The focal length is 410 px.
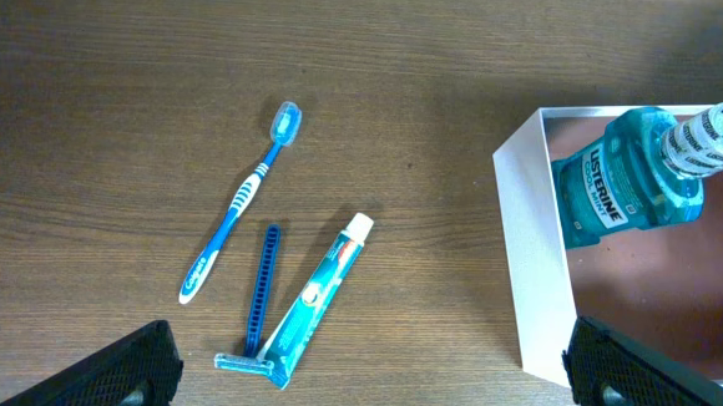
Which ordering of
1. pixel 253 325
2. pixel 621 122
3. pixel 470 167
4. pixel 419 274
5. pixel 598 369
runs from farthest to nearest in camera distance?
pixel 470 167 → pixel 419 274 → pixel 253 325 → pixel 621 122 → pixel 598 369

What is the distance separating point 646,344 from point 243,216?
35.8cm

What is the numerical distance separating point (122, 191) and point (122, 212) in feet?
0.062

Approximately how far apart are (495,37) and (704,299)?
1.018ft

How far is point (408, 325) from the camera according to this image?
1.084 ft

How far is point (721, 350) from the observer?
0.331m

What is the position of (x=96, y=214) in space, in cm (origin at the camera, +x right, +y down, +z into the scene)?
(-22.1, 1.0, 34.4)

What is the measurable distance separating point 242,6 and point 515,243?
344 millimetres

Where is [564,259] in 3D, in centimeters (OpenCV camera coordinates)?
(13.1, 3.7, 25.7)

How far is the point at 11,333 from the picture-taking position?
31.8 centimetres

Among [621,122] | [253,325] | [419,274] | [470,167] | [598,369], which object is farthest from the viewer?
[470,167]

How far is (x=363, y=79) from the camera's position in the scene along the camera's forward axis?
1.273ft

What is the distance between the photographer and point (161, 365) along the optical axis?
3.57 inches

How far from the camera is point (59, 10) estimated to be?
1.291 ft

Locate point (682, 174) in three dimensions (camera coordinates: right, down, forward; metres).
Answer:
(0.181, -0.016, 0.220)

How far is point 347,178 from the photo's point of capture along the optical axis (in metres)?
0.361

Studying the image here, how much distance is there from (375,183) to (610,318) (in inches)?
9.11

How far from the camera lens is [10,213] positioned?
34.1cm

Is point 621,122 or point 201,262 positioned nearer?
point 621,122

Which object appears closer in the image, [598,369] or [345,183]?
[598,369]

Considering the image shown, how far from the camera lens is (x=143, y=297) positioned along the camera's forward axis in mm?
328

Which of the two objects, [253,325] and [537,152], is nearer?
[537,152]

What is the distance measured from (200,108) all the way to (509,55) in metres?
0.306
